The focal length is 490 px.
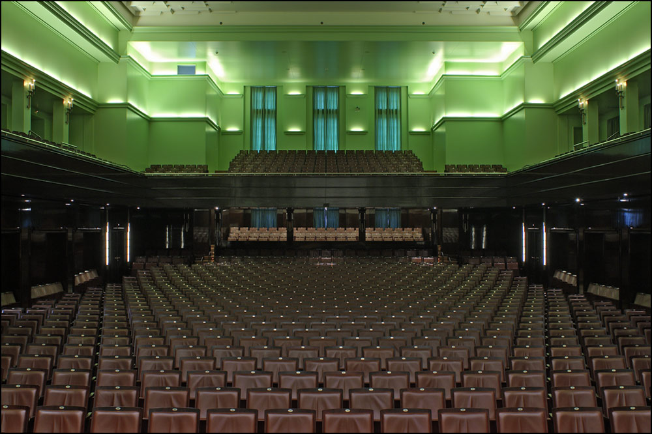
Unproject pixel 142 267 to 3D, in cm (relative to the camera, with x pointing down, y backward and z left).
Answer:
(191, -1866, 694)

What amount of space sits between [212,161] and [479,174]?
13.4 meters

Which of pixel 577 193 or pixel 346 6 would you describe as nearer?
pixel 577 193

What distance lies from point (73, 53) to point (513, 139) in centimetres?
1860

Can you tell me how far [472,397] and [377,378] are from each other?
1079mm

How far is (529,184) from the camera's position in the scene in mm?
16812

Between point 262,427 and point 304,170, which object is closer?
point 262,427

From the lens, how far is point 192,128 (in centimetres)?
2394

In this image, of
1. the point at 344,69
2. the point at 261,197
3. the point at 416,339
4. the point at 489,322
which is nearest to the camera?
the point at 416,339

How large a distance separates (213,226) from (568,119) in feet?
51.7

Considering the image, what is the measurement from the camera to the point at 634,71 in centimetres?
1508

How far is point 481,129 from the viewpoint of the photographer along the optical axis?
934 inches

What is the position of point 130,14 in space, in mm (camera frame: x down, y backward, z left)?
(-8532, -20734, 8203)

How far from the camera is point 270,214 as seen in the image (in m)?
24.3

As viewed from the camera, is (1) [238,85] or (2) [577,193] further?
(1) [238,85]

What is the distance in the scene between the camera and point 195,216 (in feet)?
69.6

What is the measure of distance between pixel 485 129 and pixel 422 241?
259 inches

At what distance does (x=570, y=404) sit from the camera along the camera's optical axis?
4922 mm

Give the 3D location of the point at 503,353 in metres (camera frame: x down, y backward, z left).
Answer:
(1.88, -6.80, -2.45)

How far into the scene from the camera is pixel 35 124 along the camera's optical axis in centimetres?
1869

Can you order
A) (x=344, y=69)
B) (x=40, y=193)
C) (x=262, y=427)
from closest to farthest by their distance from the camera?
(x=262, y=427)
(x=40, y=193)
(x=344, y=69)

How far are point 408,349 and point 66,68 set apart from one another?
1748cm

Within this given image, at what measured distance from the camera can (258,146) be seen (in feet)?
89.6
